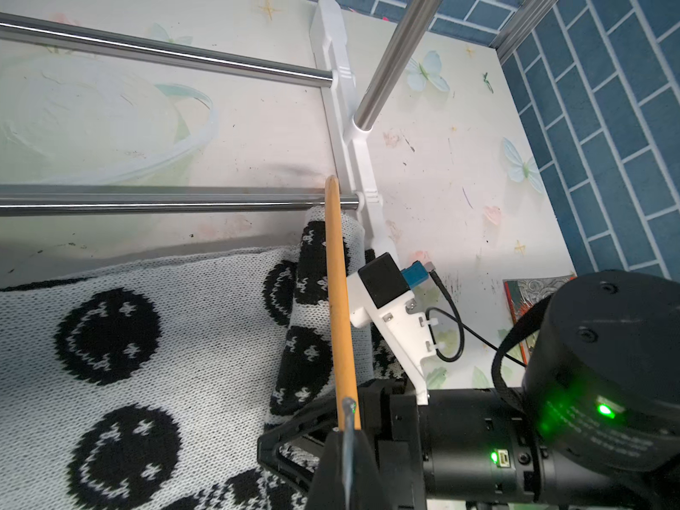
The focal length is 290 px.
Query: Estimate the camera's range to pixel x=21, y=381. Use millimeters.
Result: About 183 millimeters.
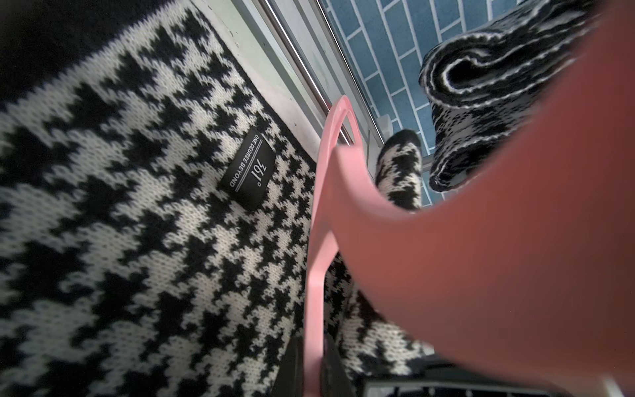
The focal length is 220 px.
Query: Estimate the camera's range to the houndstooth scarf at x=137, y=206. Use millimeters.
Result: About 103 millimeters.
